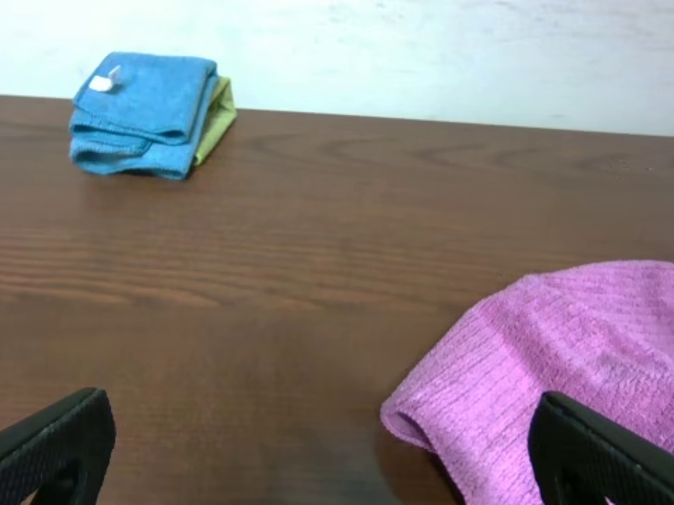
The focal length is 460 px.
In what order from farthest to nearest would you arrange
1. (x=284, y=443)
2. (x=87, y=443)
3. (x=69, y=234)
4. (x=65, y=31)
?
(x=65, y=31), (x=69, y=234), (x=284, y=443), (x=87, y=443)

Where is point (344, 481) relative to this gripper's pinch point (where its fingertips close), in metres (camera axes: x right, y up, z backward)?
(0.009, -0.086, -0.142)

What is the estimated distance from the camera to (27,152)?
464 mm

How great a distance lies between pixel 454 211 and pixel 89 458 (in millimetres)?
410

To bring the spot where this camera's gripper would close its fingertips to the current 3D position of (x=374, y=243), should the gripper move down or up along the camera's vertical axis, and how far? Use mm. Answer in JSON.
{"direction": "up", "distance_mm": 42}

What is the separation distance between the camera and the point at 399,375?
0.967 ft

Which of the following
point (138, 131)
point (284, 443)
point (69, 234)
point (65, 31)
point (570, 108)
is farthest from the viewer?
point (570, 108)

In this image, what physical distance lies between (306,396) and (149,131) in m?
0.300

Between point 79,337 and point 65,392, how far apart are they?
4.2 centimetres

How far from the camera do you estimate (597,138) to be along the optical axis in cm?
63.2

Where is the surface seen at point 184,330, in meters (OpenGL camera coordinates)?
(-0.103, -0.052, -0.303)

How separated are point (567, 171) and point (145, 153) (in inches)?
18.41

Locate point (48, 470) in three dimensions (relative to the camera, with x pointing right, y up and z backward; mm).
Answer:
(-48, -36, -72)

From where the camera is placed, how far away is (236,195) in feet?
1.430

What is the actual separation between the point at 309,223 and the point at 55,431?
0.344 meters

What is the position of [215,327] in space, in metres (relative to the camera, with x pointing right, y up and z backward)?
(-0.083, -0.051, -0.308)

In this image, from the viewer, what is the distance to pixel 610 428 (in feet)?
0.252

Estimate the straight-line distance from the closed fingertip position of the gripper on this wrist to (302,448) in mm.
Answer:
171

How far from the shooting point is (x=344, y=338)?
12.27 inches

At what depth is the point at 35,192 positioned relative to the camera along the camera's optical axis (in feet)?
1.336

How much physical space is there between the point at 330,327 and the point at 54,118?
44.7 centimetres

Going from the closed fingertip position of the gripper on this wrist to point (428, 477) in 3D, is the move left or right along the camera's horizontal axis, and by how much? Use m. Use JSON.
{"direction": "right", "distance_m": 0.054}

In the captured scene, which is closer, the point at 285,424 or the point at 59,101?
the point at 285,424

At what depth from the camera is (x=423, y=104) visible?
62.5 centimetres

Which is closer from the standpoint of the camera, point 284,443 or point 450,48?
point 284,443

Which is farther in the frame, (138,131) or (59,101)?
(59,101)

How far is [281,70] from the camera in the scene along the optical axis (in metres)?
0.589
